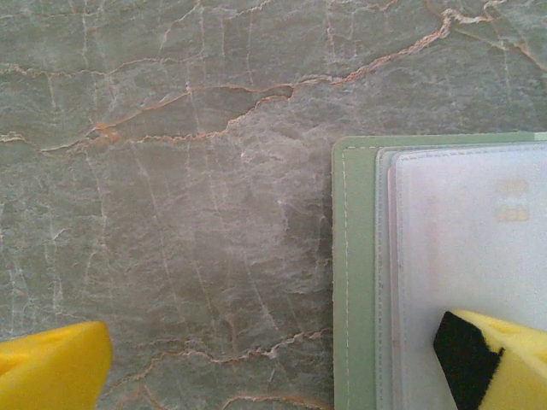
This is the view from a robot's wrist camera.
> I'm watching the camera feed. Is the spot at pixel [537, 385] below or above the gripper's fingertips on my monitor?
below
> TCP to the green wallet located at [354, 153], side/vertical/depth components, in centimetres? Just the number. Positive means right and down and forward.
2.5, -4.1, 3.5
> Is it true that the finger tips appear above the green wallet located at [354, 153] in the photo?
no
